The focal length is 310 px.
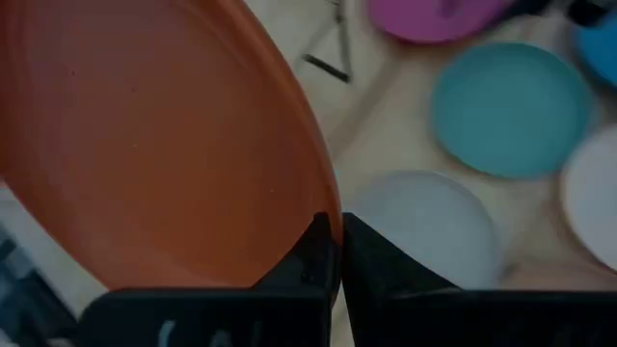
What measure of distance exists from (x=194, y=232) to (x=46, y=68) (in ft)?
0.320

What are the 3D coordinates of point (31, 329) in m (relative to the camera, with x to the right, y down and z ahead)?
(-0.393, 0.214, 0.435)

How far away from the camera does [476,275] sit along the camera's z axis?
1.203 feet

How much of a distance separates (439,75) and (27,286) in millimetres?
675

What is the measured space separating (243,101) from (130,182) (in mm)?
81

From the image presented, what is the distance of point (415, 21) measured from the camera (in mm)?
451

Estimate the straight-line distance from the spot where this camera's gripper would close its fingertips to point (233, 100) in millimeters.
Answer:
62

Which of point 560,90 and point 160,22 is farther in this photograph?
point 560,90

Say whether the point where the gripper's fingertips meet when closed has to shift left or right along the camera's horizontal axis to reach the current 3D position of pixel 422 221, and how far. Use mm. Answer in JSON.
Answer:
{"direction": "right", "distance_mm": 131}

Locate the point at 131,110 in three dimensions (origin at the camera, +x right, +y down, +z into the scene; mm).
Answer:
(-79, -29, 137)

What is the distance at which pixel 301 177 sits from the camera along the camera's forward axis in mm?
114

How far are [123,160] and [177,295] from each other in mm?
139

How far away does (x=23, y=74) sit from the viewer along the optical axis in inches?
5.54

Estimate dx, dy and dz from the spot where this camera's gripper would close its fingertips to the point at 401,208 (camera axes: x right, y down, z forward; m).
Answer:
(0.106, 0.022, 0.291)

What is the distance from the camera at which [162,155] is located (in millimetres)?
142

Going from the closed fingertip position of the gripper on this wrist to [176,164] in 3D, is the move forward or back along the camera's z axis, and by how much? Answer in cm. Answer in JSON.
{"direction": "forward", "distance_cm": 3.2}

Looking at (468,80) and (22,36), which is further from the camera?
(468,80)

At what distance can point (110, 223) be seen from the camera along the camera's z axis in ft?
0.541

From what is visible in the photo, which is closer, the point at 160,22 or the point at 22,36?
the point at 160,22

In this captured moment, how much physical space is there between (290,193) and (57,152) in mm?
127

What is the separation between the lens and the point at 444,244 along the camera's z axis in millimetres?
381

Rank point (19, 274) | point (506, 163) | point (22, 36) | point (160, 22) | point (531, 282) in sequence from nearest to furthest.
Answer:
point (160, 22)
point (22, 36)
point (531, 282)
point (506, 163)
point (19, 274)

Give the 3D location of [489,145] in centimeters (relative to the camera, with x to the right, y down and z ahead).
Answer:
(23.0, -4.1, 40.1)

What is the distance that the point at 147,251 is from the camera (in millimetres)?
164

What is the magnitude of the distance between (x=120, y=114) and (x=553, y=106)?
47.8 cm

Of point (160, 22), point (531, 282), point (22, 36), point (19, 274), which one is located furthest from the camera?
point (19, 274)

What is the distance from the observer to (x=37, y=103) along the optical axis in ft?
0.478
